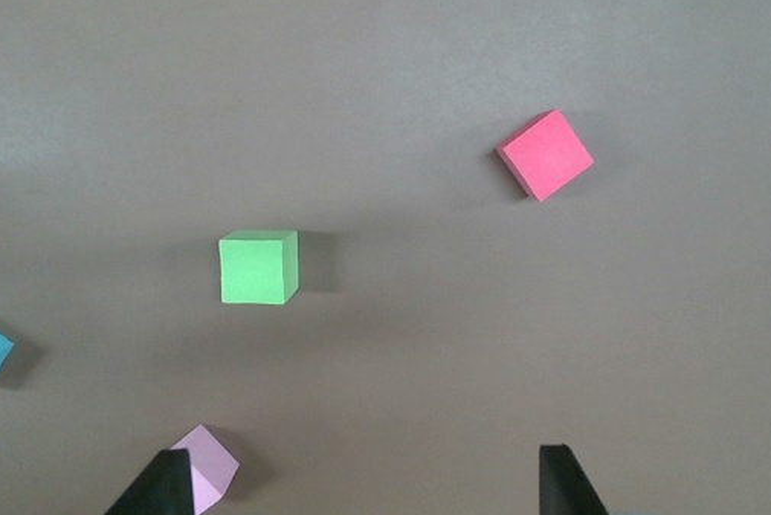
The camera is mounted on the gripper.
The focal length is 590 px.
what depth is the green cube at <257, 269> at
A rough figure will do. I'd say 54 cm.
The green cube at <257, 269>, left or right of the fingertips, and how much? A rough figure will do. It comes to 12 cm to the left.
